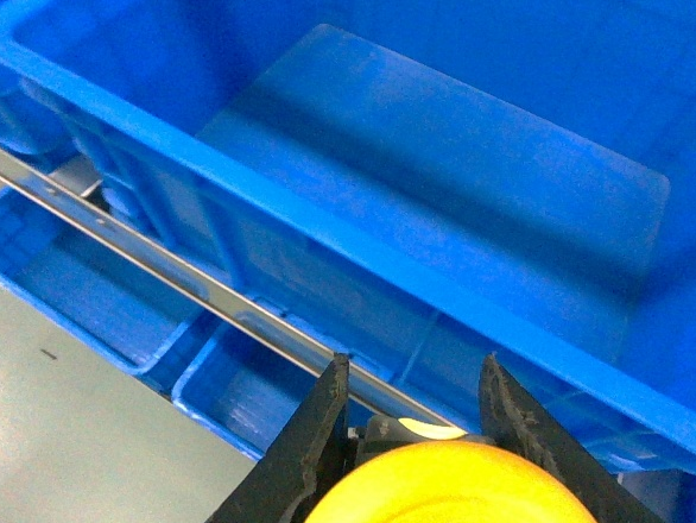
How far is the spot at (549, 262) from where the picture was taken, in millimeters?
Approximately 403 mm
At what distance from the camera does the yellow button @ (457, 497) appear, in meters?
Approximately 0.060 m
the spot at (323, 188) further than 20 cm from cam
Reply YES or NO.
YES
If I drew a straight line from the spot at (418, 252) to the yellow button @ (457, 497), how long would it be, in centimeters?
Approximately 32.9 cm
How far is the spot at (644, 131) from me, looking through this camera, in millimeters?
Approximately 395 mm
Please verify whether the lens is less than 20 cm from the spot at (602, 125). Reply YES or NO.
NO
